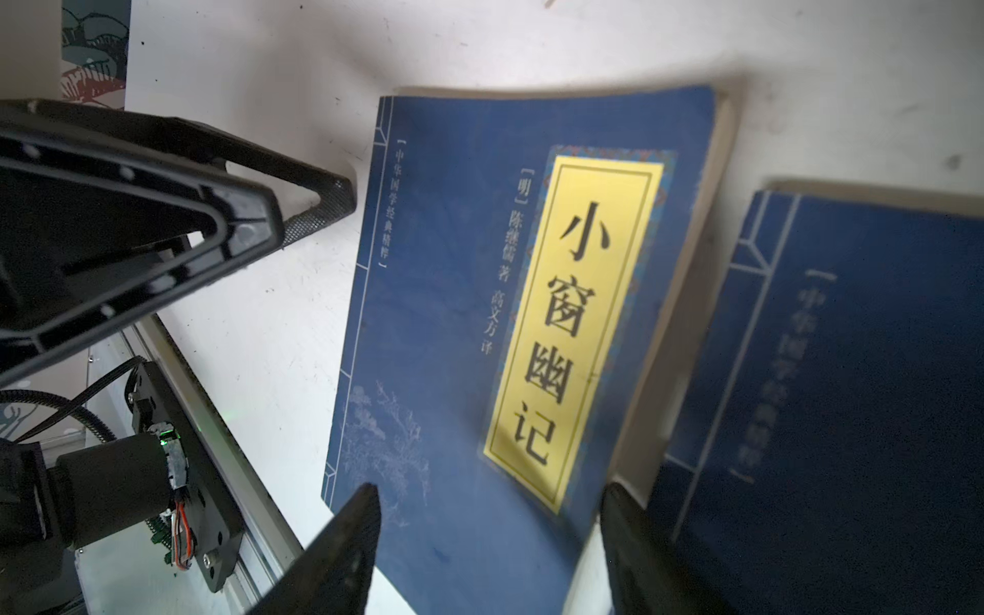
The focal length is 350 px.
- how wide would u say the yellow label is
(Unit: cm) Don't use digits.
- Three centimetres
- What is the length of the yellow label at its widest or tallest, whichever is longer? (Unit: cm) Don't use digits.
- Nine centimetres
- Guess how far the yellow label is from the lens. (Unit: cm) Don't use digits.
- Nine centimetres
